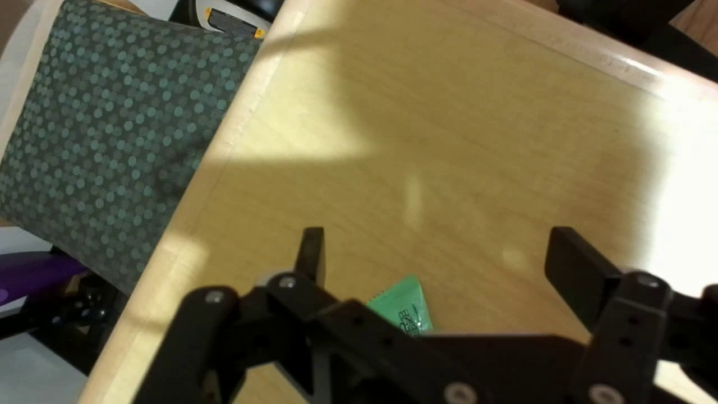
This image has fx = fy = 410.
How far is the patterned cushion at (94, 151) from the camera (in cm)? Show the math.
Physical span ≈ 37.1 cm
Edges: (49, 240), (162, 22)
Span in the image = √((162 − 49)² + (240 − 22)²) = 246 px
Depth = focal length × physical span ÷ span in the image = 410 × 37.1 ÷ 246 = 61.8 cm
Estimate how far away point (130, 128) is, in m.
0.593
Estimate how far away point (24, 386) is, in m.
0.913
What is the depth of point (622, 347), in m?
0.083
